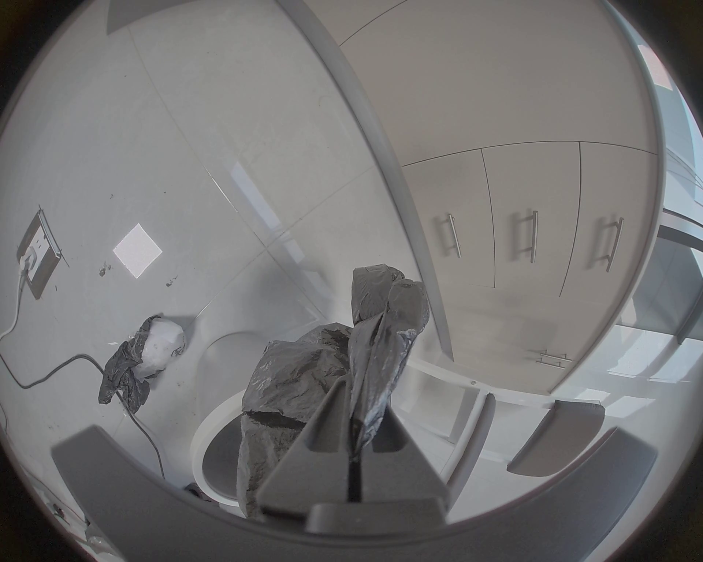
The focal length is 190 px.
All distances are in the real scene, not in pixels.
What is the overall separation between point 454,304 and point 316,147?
2.530 ft

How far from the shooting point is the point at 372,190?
56.7cm

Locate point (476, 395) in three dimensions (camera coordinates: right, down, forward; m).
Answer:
(0.336, 0.308, 0.404)

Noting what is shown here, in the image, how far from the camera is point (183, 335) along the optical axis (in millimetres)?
243

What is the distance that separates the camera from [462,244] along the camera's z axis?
1.762 ft

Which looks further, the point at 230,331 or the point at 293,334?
the point at 293,334

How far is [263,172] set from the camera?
34.3 centimetres

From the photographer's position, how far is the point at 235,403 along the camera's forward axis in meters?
0.143

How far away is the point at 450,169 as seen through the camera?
0.399 metres

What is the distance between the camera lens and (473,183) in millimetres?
388

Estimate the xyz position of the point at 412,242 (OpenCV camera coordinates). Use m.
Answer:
(0.247, -0.159, 0.735)

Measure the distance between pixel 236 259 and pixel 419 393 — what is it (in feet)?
4.132

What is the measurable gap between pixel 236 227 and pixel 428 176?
0.484m

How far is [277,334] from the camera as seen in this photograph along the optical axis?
1.372ft

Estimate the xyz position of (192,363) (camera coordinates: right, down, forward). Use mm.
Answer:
(-319, 164, 289)

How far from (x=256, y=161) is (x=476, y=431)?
741mm

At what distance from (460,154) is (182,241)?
0.610 metres

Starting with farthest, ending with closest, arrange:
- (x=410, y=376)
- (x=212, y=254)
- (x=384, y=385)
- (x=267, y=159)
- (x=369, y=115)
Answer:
(x=410, y=376), (x=369, y=115), (x=267, y=159), (x=212, y=254), (x=384, y=385)

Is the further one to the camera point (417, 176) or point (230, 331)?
point (417, 176)

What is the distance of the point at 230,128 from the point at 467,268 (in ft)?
2.479

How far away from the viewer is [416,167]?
1.485 feet

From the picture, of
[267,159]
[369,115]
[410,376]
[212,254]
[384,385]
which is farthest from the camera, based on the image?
[410,376]

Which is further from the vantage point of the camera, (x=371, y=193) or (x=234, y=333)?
(x=371, y=193)
